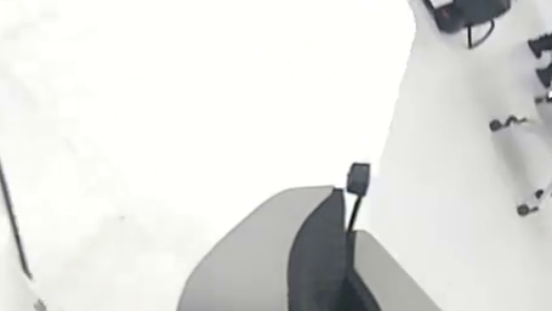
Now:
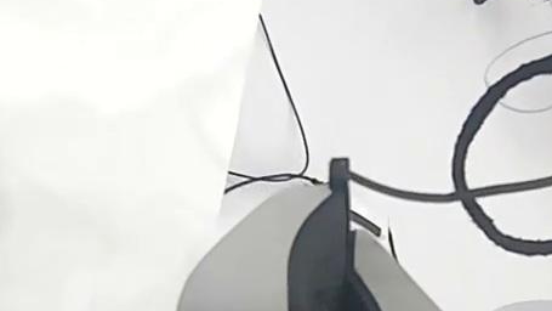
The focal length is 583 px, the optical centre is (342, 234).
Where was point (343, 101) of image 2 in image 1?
hidden
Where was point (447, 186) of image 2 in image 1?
out of view
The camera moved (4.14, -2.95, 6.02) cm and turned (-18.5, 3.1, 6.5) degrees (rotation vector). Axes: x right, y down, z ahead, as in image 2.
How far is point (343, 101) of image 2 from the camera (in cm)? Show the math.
In image 1: hidden, so can't triangulate
Depth: about 184.5 cm
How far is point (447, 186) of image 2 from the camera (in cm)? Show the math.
In image 1: out of view, so can't triangulate
Depth: about 232.2 cm
